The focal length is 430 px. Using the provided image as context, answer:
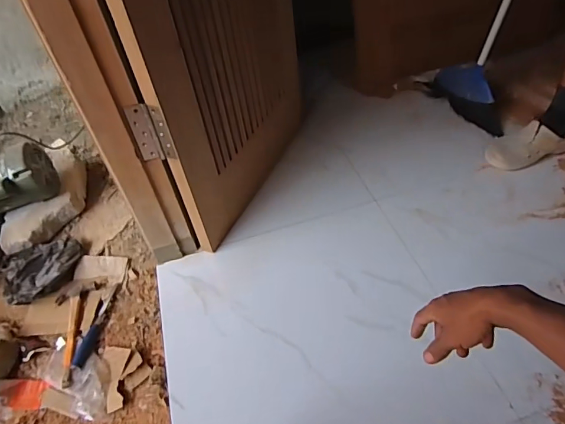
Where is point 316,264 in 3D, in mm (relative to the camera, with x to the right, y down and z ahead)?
(80, 122, 995)

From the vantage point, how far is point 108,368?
0.92 meters

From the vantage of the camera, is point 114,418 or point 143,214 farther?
point 143,214

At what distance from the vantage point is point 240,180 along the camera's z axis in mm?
1123

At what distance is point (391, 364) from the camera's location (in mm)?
835

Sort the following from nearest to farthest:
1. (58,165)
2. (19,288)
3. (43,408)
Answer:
(43,408) < (19,288) < (58,165)

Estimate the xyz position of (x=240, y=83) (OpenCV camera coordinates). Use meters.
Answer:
(-0.099, -0.306, 1.027)

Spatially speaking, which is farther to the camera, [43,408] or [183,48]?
[43,408]

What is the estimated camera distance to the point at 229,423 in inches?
31.05

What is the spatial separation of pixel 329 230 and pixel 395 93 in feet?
2.40

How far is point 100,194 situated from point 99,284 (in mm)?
331

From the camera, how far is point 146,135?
84.9 centimetres

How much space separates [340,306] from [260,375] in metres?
0.22

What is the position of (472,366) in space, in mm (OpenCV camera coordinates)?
(356, 290, 801)

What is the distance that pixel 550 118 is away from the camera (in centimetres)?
111.5

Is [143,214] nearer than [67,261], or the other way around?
[143,214]

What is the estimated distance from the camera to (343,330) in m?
0.89

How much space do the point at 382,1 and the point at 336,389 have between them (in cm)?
118.3

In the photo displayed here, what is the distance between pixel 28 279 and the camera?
1.07 m

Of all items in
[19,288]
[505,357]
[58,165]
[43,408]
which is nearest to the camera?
[505,357]

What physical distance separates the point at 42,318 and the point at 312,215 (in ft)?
2.28

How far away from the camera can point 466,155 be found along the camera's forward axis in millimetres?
1243

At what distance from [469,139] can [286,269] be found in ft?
2.38
